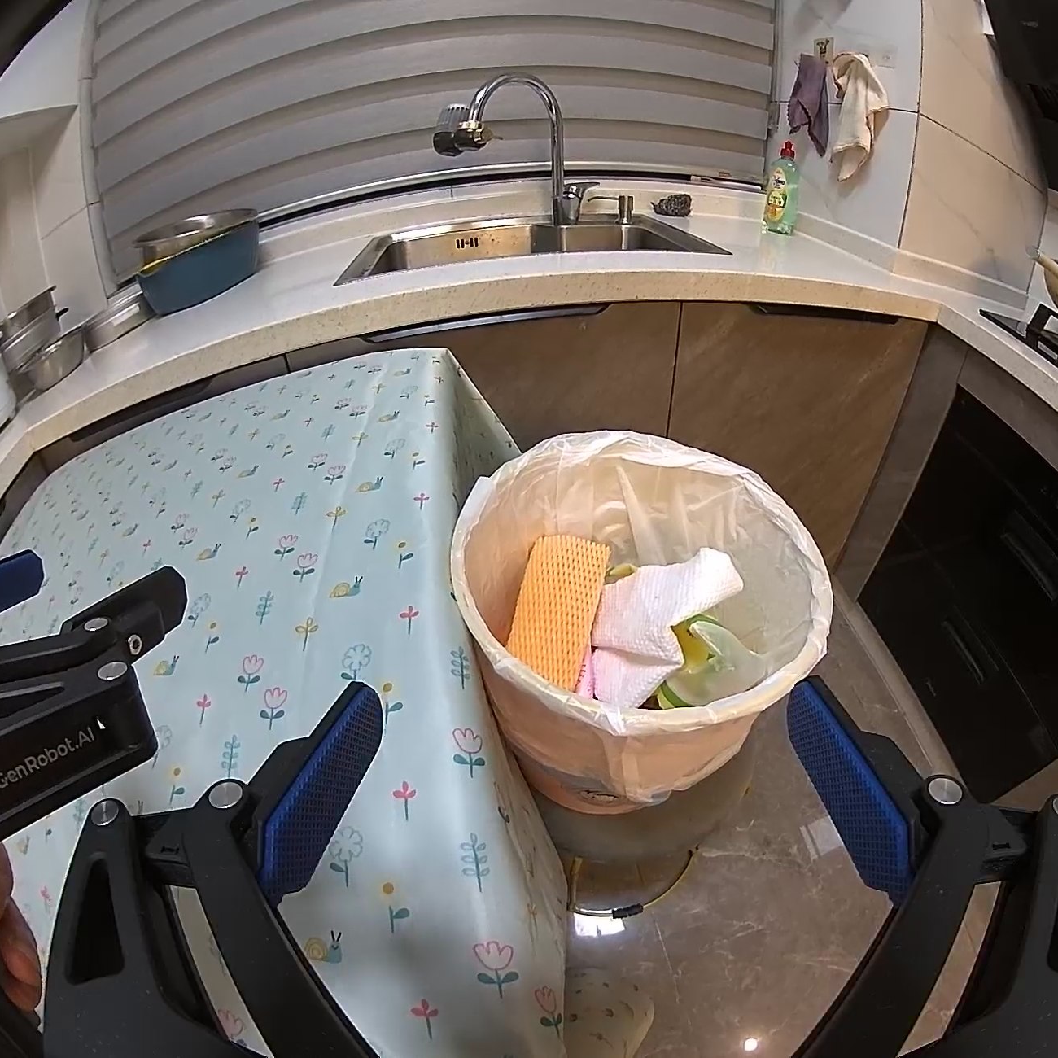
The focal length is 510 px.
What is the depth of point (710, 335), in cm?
63.9
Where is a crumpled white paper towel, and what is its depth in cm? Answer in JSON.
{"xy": [657, 611], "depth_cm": 34.0}
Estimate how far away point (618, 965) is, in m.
0.65
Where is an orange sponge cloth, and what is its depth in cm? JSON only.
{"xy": [555, 603], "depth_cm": 38.0}
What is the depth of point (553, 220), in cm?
86.5
